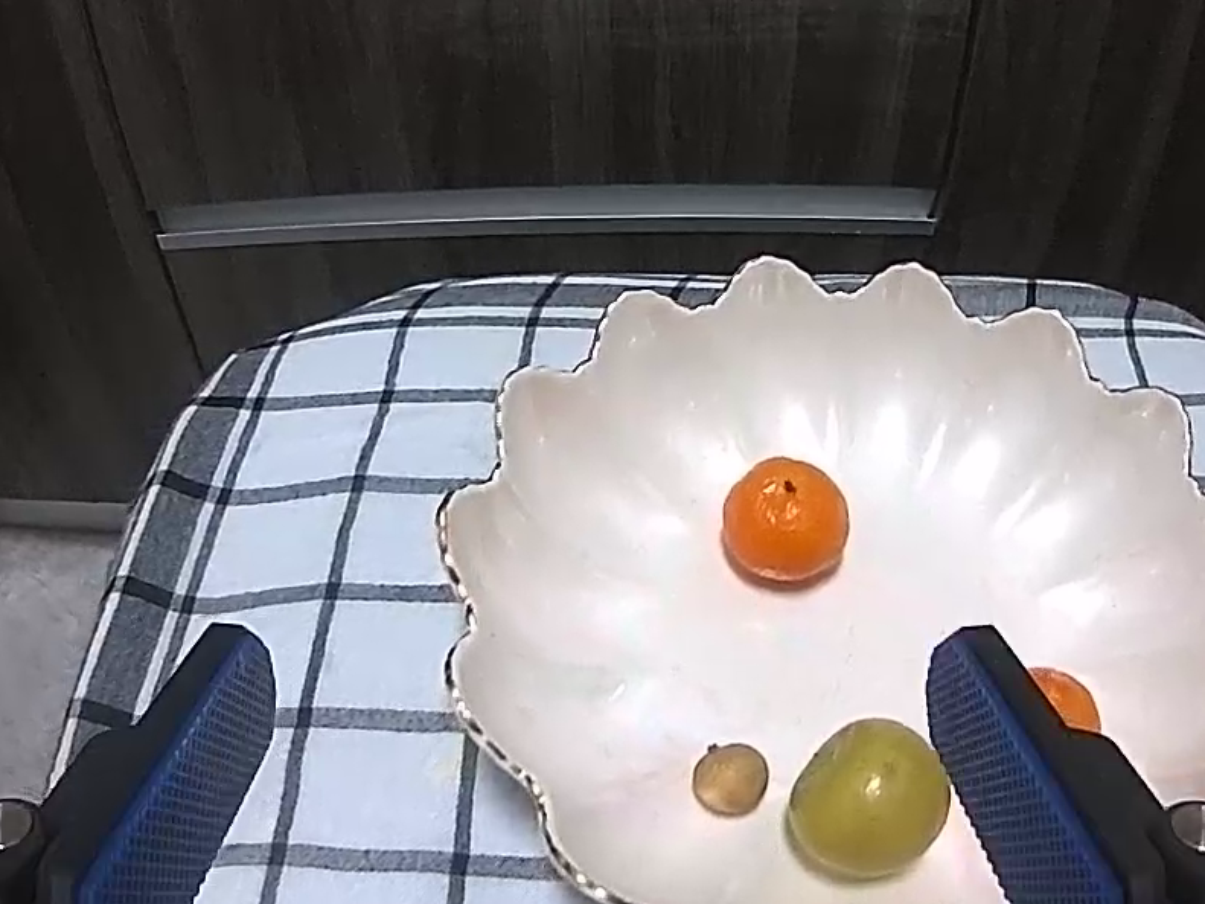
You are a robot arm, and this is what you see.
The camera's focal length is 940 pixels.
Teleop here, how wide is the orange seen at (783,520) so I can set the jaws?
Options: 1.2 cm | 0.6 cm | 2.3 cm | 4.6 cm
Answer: 4.6 cm
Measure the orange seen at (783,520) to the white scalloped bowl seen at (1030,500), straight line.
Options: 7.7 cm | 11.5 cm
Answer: 11.5 cm
